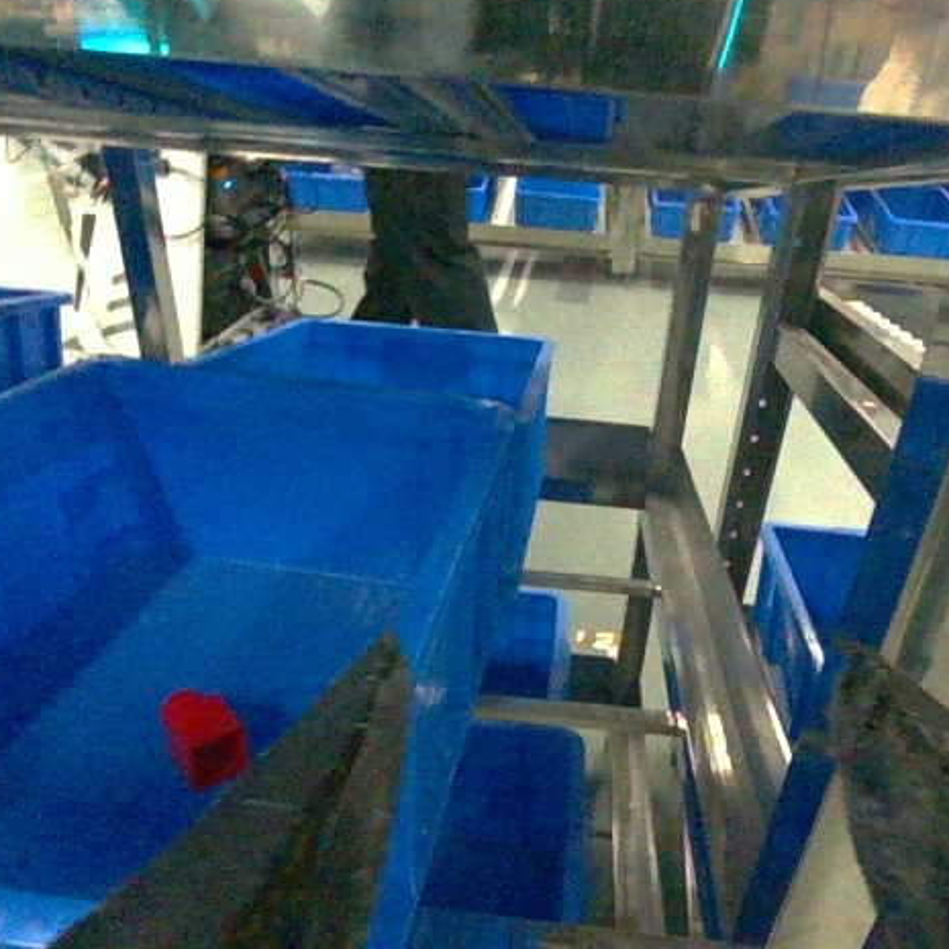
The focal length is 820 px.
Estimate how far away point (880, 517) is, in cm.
25.6
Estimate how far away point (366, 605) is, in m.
0.629
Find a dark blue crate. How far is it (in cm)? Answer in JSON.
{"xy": [801, 631], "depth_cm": 100.9}
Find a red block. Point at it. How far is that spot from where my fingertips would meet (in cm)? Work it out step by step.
Where the fingertips would meet: pixel (612, 663), depth ≈ 10.1 cm
Red block: pixel (207, 733), depth ≈ 44.9 cm
Forward = object depth - fingertip depth = 44.9 - 10.1 = 34.8 cm
Right of the fingertips ≈ -19.2 cm
Down from the fingertips ≈ 11.8 cm
Distance = sqrt(forward^2 + right^2 + down^2) = sqrt(34.8^2 + (-19.2)^2 + 11.8^2) = 41.5 cm
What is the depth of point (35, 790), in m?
0.445
